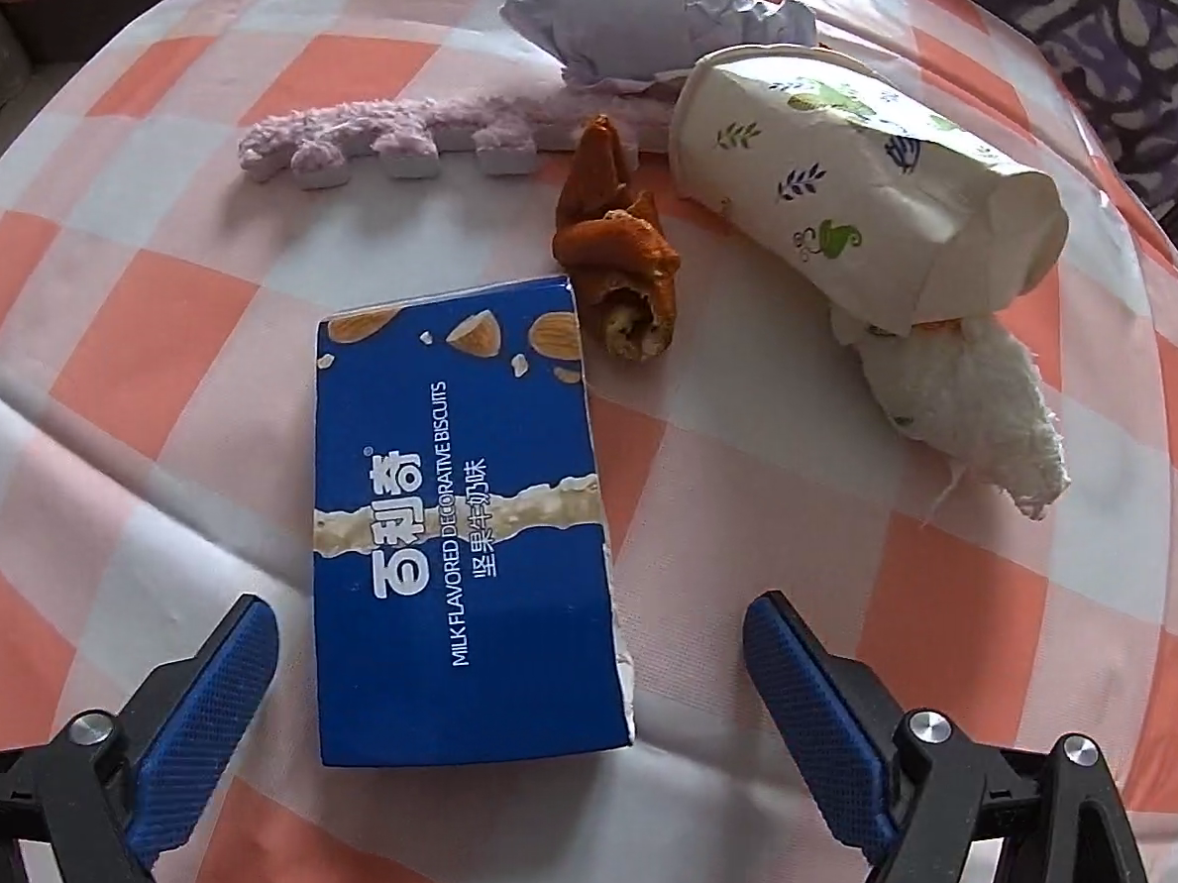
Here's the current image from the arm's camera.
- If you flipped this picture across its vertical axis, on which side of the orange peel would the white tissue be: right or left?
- left
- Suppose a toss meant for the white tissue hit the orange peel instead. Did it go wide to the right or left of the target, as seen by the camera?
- left
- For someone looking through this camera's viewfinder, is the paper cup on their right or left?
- right
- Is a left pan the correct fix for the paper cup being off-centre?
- no
